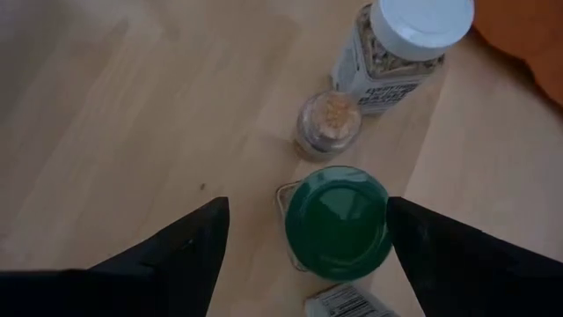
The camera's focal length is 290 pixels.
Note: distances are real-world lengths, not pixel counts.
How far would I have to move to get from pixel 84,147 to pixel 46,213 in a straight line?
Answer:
Approximately 5.3cm.
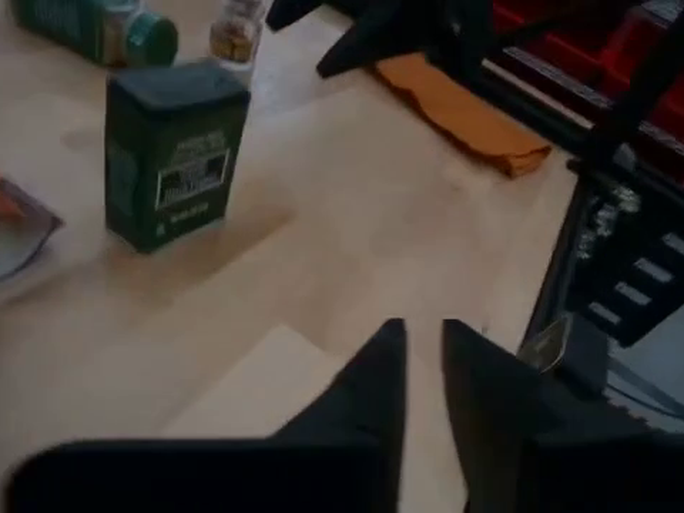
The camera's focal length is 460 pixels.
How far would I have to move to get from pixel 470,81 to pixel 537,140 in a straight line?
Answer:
Approximately 11.5cm.
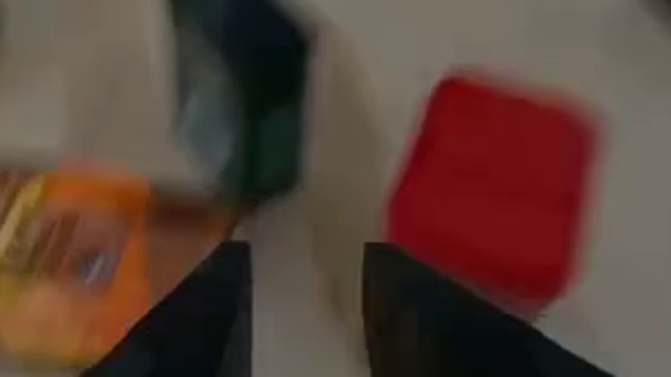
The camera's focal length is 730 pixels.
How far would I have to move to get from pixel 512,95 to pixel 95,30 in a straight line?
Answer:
Approximately 20.2cm.
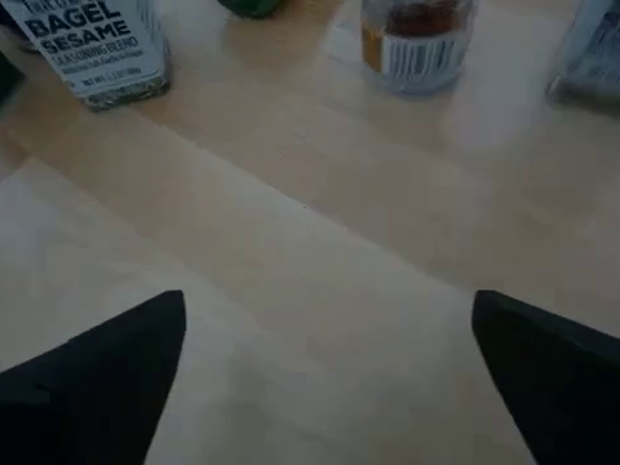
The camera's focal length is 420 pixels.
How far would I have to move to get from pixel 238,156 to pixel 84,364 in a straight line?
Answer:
Approximately 11.7cm.
